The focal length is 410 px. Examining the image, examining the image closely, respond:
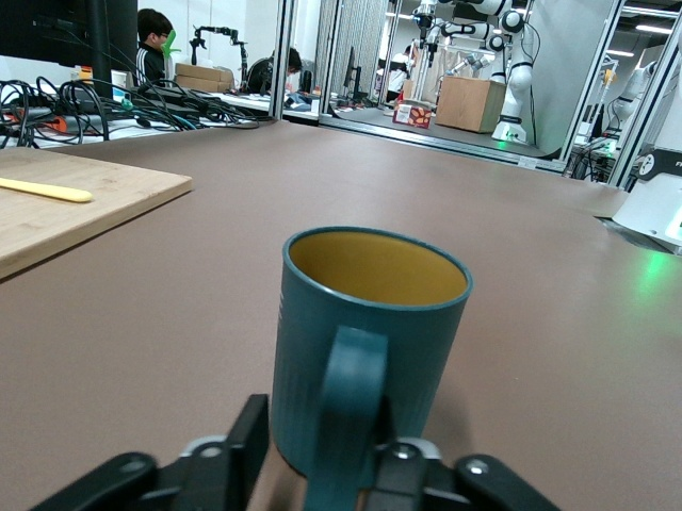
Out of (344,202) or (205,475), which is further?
(344,202)

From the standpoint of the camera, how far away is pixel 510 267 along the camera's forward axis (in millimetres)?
467

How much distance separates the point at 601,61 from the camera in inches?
74.10

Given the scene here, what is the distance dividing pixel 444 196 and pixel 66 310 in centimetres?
64.5

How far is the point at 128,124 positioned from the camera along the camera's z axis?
0.936 meters

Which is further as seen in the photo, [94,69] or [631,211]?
[94,69]

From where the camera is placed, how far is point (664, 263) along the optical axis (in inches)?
23.43

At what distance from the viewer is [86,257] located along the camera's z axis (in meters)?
0.330

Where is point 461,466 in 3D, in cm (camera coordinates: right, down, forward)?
(3.1, 5.4, 10.7)

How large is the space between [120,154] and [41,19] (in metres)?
0.473

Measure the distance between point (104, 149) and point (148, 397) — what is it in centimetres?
60.6

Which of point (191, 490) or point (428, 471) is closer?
point (191, 490)

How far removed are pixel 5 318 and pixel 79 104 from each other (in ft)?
2.405

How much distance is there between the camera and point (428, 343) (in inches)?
5.88

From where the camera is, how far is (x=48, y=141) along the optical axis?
665 millimetres

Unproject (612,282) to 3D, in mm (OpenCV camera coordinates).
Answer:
(313, 27, 478)

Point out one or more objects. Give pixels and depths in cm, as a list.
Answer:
- handle (346, 405): 12.4 cm

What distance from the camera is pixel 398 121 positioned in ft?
7.981
